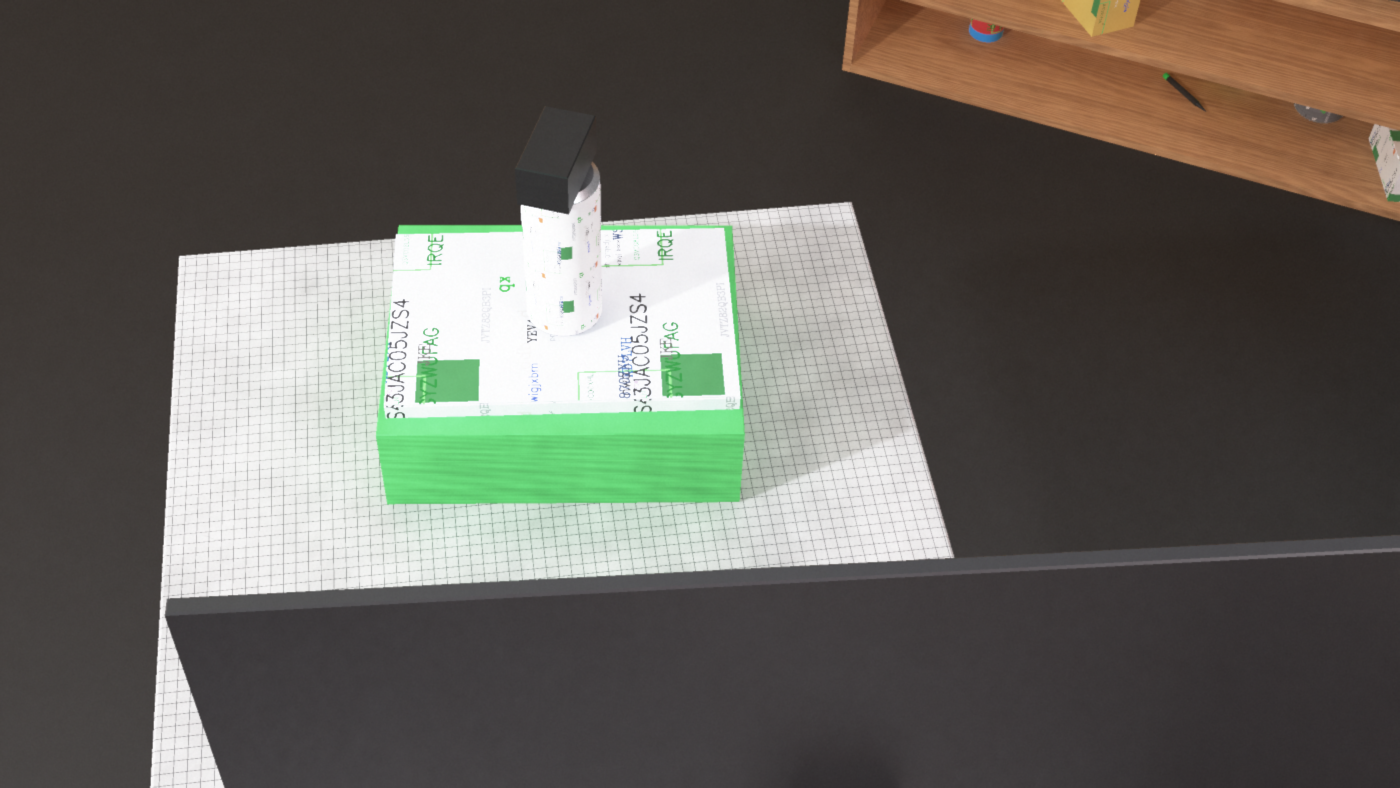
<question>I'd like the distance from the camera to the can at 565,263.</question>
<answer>1.22 meters</answer>
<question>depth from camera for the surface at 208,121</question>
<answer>2.62 meters</answer>
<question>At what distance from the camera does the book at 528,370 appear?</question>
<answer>1.26 meters</answer>
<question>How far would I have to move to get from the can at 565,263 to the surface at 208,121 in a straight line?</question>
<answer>1.56 meters</answer>
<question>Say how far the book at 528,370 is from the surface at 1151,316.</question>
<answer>1.38 meters</answer>
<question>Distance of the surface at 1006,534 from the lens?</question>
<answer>2.18 meters</answer>
